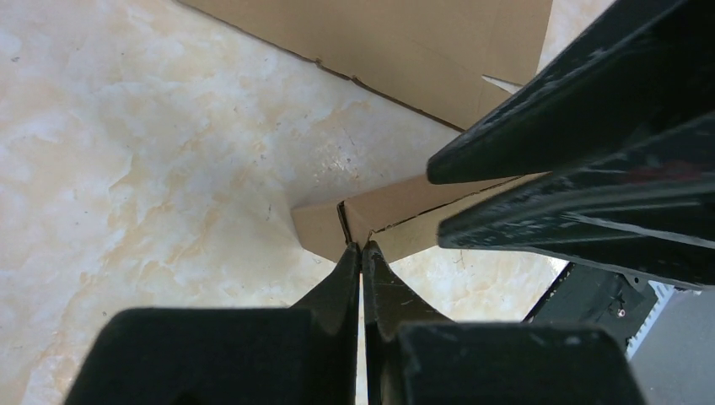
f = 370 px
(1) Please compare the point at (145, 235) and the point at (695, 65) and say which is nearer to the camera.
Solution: point at (695, 65)
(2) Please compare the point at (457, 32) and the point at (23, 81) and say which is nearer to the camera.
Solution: point at (23, 81)
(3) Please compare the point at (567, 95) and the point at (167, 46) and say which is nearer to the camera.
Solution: point at (567, 95)
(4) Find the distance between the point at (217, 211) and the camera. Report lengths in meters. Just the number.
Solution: 0.256
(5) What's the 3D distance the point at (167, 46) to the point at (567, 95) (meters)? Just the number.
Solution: 0.259
